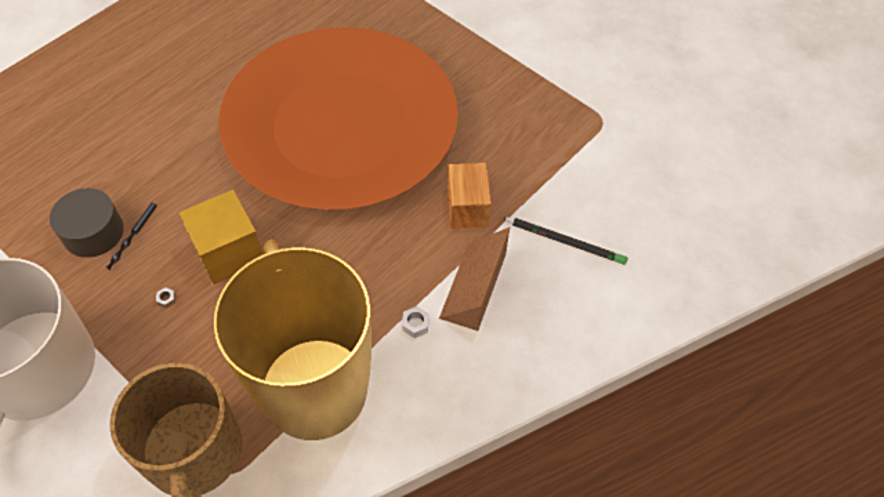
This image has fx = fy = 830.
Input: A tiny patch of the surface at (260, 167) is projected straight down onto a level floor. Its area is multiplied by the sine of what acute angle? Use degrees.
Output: 68
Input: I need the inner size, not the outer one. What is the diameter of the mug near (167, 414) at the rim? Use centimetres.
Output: 6.5
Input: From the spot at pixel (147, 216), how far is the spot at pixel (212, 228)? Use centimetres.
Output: 8.5
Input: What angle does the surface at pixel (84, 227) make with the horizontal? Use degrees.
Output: 0
